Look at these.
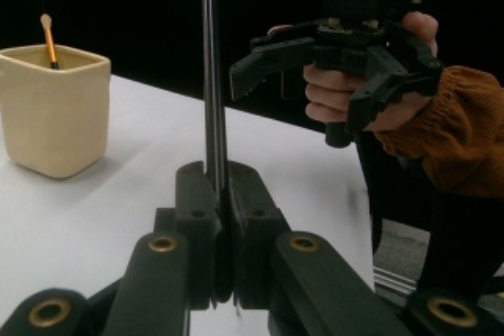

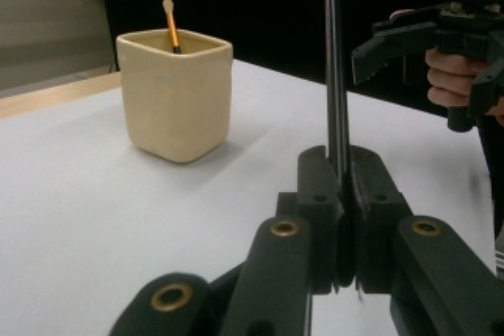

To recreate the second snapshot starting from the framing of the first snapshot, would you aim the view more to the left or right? left
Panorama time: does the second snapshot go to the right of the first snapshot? no
